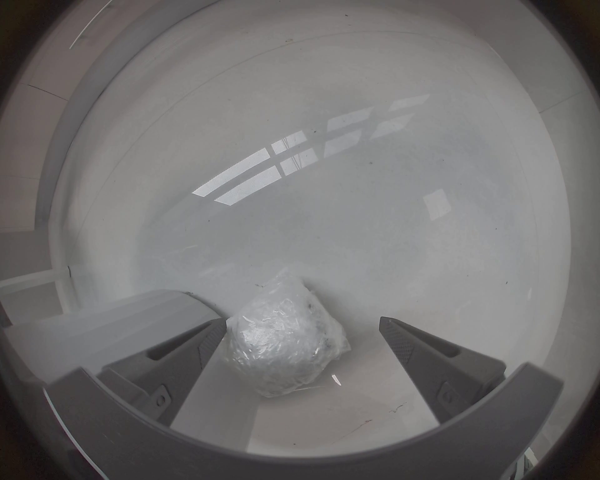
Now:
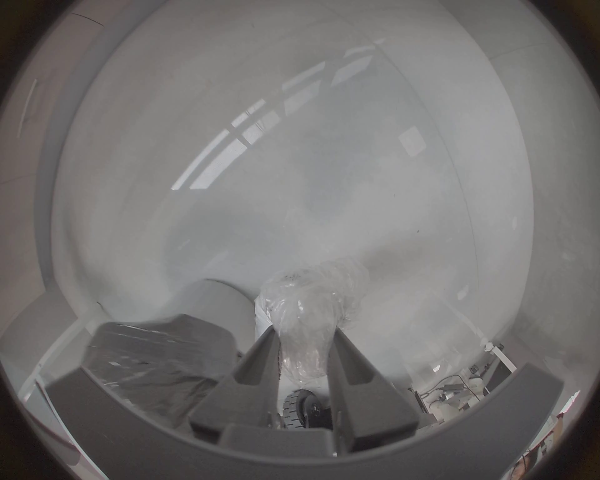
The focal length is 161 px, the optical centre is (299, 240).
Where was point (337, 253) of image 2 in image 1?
[427, 296]
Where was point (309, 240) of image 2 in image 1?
[395, 263]
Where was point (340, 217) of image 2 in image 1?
[444, 235]
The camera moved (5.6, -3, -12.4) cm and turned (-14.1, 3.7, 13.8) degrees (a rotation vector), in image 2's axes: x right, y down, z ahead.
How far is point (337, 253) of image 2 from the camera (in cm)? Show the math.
In image 1: (427, 296)
Lens distortion: too large to triangulate
Estimated depth ≈ 26.1 cm
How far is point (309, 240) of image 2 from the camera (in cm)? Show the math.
In image 1: (395, 263)
Lens distortion: too large to triangulate
Estimated depth ≈ 25.2 cm
